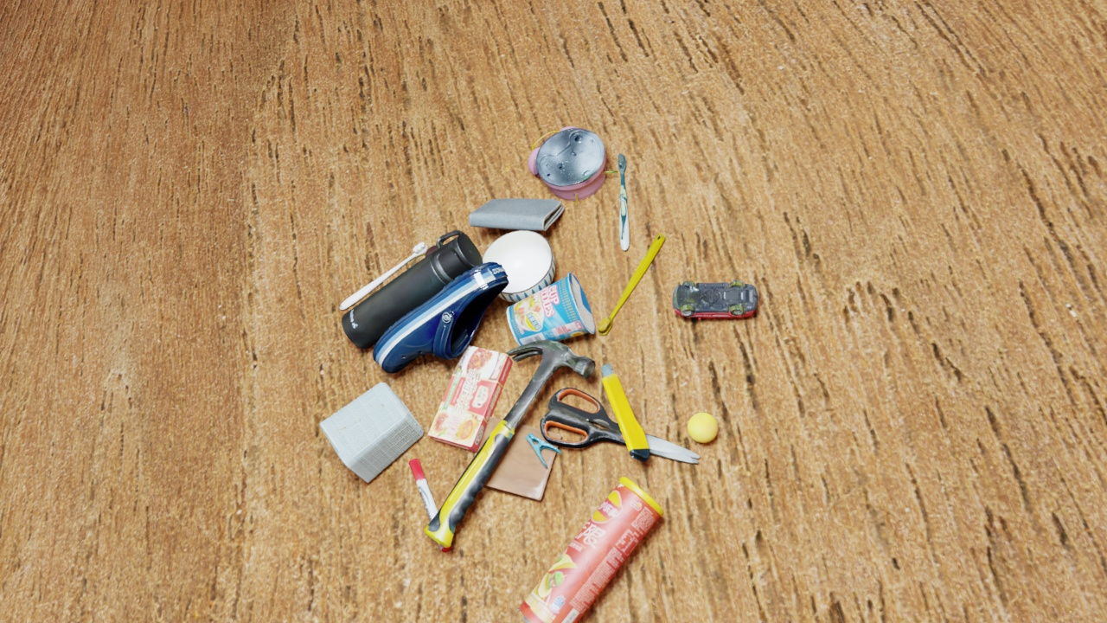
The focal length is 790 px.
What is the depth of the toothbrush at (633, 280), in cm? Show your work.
Edges: (664, 235), (600, 334)
Physical span parallel to the image plane ~ 18.0 cm
Apparent span = sqrt((664 - 600)**2 + (334 - 235)**2) = 118 px
Distance from the camera = focal length * physical span / apparent span = 790 * 18.0 / 118 = 120.5 cm
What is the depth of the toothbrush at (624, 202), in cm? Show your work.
Edges: (623, 154), (625, 251)
Physical span parallel to the image plane ~ 15.8 cm
Apparent span = sqrt((625 - 623)**2 + (251 - 154)**2) = 97 px
Distance from the camera = focal length * physical span / apparent span = 790 * 15.8 / 97 = 128.7 cm
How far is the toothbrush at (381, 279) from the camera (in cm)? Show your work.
Edges: (341, 310), (427, 244)
Physical span parallel to the image plane ~ 18.2 cm
Apparent span = sqrt((427 - 341)**2 + (310 - 244)**2) = 108 px
Distance from the camera = focal length * physical span / apparent span = 790 * 18.2 / 108 = 133.1 cm
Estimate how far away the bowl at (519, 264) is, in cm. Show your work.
Edges: (485, 262), (541, 234)
Physical span parallel to the image plane ~ 9.8 cm
Apparent span = sqrt((541 - 485)**2 + (262 - 234)**2) = 63 px
Distance from the camera = focal length * physical span / apparent span = 790 * 9.8 / 63 = 122.9 cm
